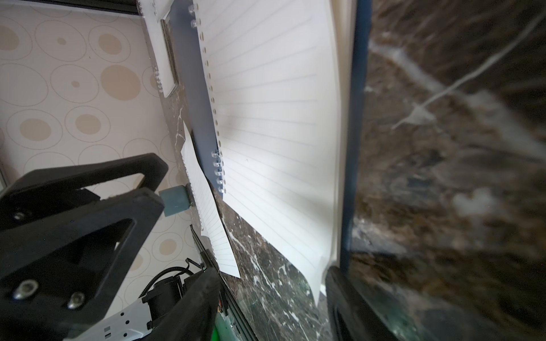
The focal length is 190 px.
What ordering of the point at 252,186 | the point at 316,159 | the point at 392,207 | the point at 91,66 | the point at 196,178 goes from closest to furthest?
the point at 392,207 → the point at 316,159 → the point at 252,186 → the point at 196,178 → the point at 91,66

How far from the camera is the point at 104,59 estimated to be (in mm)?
601

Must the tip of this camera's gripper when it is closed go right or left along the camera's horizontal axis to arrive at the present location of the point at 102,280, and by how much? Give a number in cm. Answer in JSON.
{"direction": "left", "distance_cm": 9.4}

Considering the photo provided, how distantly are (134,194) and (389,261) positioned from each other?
4.74 inches

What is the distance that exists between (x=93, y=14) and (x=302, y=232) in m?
0.872

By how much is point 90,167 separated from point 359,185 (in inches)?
6.06

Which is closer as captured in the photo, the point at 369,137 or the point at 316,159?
the point at 369,137

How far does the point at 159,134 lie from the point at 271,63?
722mm

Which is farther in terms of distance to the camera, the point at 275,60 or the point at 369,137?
the point at 275,60

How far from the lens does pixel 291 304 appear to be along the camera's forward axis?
0.158 meters

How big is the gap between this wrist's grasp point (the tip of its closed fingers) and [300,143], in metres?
0.064

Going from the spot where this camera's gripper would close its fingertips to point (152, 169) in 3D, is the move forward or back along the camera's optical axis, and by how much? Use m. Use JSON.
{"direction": "forward", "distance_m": 0.034}

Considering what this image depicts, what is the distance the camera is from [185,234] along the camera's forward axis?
29.93 inches

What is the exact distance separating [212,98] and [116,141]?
24.73 inches

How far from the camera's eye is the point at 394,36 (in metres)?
0.057

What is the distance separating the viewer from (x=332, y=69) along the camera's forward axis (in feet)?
0.241

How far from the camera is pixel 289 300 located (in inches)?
6.23

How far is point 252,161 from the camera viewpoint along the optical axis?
0.480 ft

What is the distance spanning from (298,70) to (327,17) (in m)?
0.020

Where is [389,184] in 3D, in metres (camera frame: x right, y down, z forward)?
(0.042, 0.005, 0.068)

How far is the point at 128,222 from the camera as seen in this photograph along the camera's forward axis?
10.5 centimetres

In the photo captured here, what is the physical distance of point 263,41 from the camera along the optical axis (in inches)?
3.89

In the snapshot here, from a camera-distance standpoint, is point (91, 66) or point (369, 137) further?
point (91, 66)

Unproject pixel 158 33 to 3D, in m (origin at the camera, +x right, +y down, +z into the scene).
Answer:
(-0.209, -0.233, 0.352)

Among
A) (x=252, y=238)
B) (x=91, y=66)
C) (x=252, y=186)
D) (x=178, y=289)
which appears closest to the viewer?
(x=252, y=186)

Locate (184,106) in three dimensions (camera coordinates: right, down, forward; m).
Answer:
(-0.153, -0.102, 0.335)

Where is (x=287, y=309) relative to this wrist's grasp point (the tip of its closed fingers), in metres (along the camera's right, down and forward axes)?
(0.014, 0.062, 0.070)
